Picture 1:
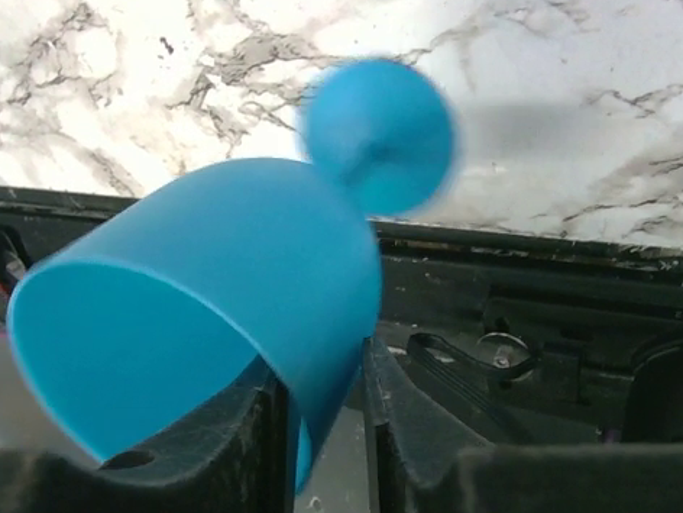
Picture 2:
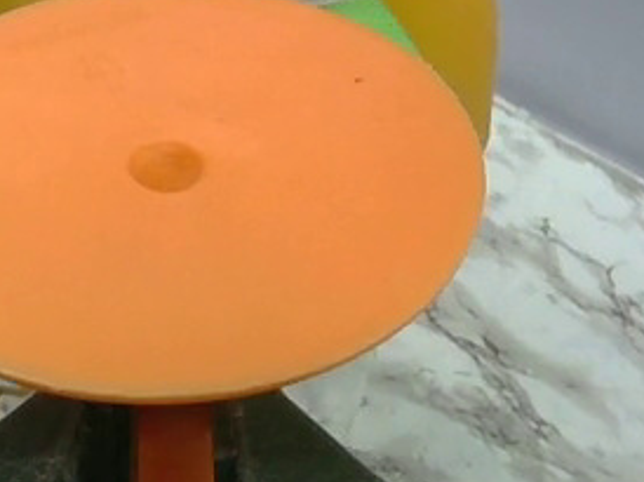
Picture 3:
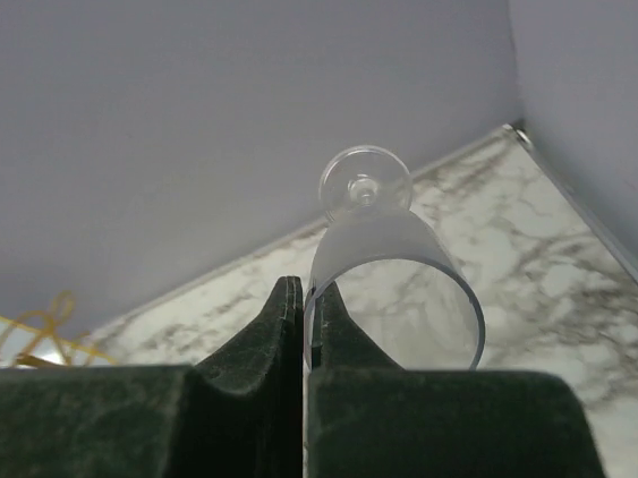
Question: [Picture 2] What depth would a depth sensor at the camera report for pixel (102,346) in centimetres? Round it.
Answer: Around 9 cm

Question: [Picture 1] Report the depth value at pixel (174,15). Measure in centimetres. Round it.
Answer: Around 29 cm

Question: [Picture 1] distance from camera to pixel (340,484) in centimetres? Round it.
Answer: Around 44 cm

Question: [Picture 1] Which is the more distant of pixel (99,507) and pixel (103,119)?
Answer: Pixel (103,119)

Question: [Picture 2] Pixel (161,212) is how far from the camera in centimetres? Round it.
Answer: Around 10 cm

